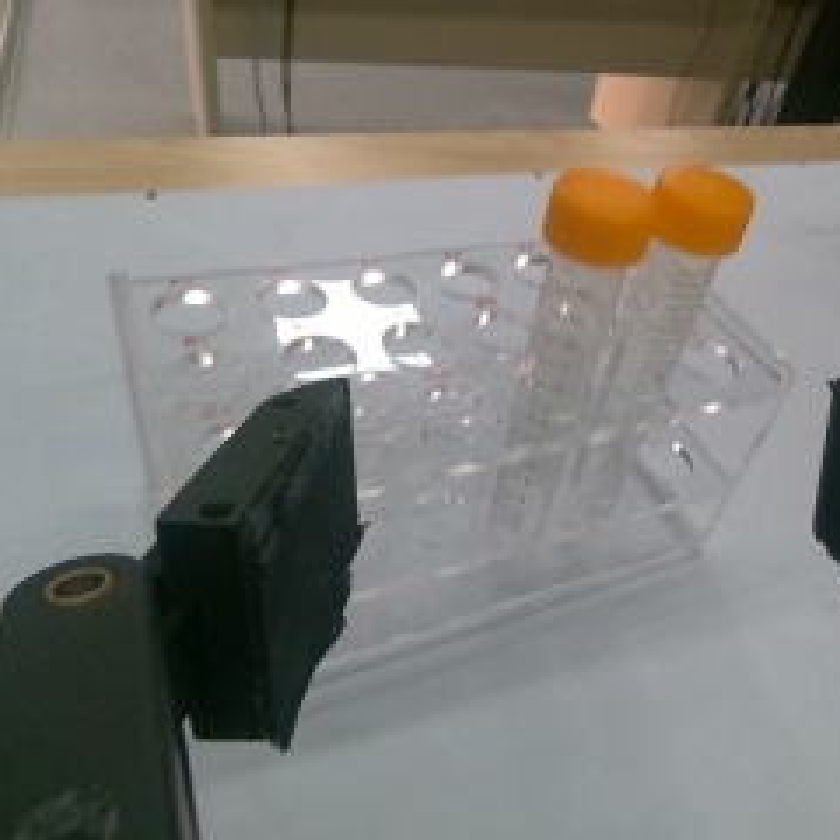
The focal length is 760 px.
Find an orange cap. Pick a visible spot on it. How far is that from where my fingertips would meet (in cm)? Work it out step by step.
Where the fingertips would meet: at (579, 463), depth ≈ 11.2 cm
Orange cap: at (596, 225), depth ≈ 14.0 cm
Ahead = object depth − fingertip depth = 14.0 − 11.2 = 2.8 cm
Right of the fingertips ≈ 0.6 cm
Down from the fingertips ≈ -4.2 cm
Straight-line distance = √(ahead² + right² + down²) = √(2.8² + 0.6² + (-4.2)²) = 5.1 cm
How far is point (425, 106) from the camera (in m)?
2.21
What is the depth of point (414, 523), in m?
0.18
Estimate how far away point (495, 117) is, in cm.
224.1
